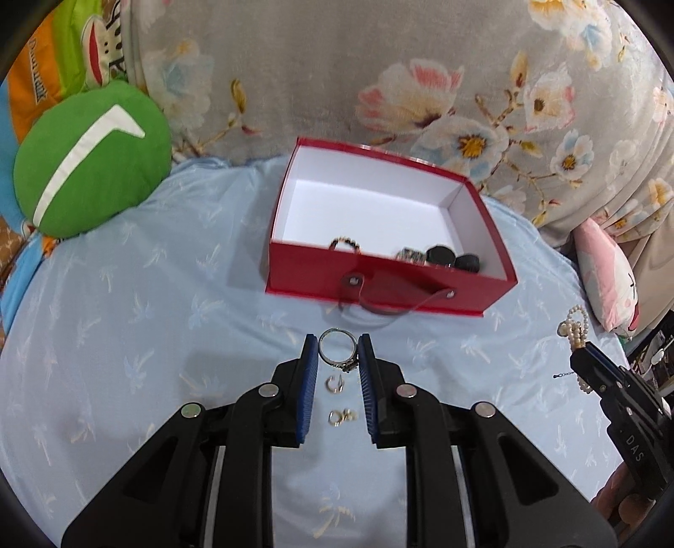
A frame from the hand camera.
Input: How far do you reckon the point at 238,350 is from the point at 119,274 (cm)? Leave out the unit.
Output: 21.6
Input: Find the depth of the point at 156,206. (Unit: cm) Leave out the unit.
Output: 36.8
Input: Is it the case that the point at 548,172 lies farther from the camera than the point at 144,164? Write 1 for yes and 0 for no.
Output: 1
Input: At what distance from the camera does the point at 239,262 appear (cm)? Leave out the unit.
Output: 33.2
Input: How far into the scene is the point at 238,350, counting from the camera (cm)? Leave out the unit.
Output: 25.2
